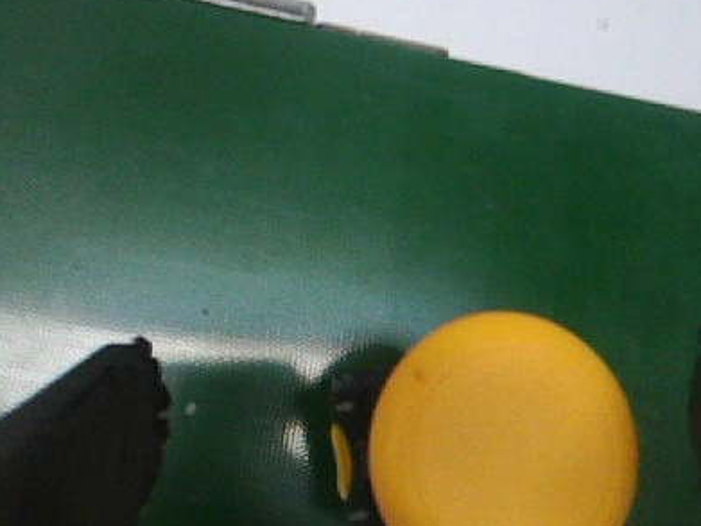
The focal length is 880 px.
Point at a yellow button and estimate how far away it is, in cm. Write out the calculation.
Position in the image: (502, 438)
Edges: (370, 457), (637, 457)
Size in pixels = 637 - 370 = 267 px
Physical size ≈ 3.9 cm
Distance from the camera = focal length × physical size / size in pixels = 880 × 3.9 / 267 = 12.9 cm
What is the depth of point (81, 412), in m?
0.093
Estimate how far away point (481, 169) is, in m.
0.208
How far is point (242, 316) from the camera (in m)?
0.191
